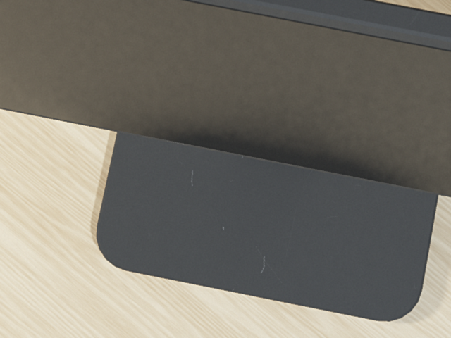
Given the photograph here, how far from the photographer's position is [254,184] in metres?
0.664

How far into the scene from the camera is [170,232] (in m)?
0.660

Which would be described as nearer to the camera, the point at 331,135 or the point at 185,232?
the point at 331,135

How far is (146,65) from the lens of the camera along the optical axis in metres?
0.393

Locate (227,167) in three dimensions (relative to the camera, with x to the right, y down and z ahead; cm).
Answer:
(0.2, -0.1, 66.5)

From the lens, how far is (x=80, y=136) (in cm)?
67.8

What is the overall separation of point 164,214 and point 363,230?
13.3 cm

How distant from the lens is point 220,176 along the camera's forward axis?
26.15 inches

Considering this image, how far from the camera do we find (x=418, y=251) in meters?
0.658

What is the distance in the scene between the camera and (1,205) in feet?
2.206

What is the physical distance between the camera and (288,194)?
2.174ft

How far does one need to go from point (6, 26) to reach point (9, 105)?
21.1 centimetres

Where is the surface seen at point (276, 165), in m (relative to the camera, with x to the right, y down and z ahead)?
(0.034, -0.002, 0.665)

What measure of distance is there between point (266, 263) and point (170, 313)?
2.85 inches

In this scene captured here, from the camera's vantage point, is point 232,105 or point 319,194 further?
point 319,194

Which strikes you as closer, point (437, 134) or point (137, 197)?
point (437, 134)

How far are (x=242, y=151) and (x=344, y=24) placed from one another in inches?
11.45
